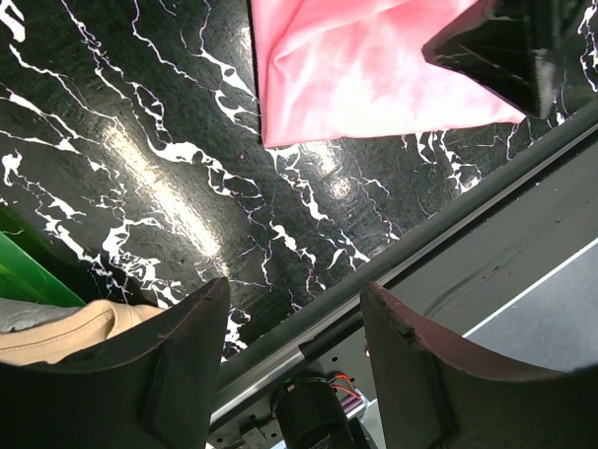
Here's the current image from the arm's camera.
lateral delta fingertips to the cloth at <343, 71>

3.1 cm right, more or less.

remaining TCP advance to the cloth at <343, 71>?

Roughly 18.2 cm.

